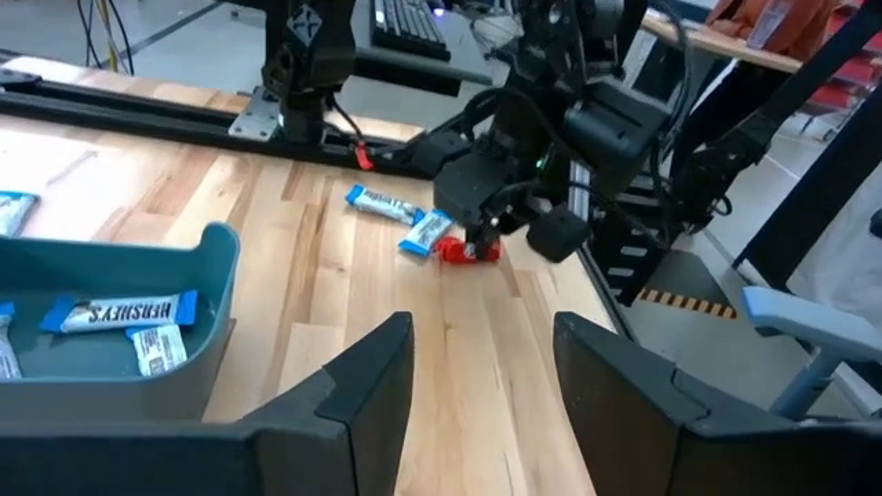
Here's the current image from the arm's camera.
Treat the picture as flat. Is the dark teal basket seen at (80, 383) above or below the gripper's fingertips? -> The dark teal basket seen at (80, 383) appears below the gripper's fingertips in the picture.
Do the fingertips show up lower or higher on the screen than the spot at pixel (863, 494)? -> The fingertips are higher in the photo.
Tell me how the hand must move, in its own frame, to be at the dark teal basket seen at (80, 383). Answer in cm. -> You'd move 18.9 centimeters left, 7.9 centimeters down and 8.4 centimeters forward.
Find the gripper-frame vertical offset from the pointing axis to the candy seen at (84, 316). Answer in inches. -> In the tool frame, the vertical correction needed to align with the candy seen at (84, 316) is 3.8 inches down.
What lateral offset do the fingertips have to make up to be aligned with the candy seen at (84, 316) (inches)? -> Maybe 10.5 inches left.
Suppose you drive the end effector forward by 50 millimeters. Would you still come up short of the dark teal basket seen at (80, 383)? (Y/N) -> Y.
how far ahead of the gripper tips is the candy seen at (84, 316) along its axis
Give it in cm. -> 18.3 centimeters.
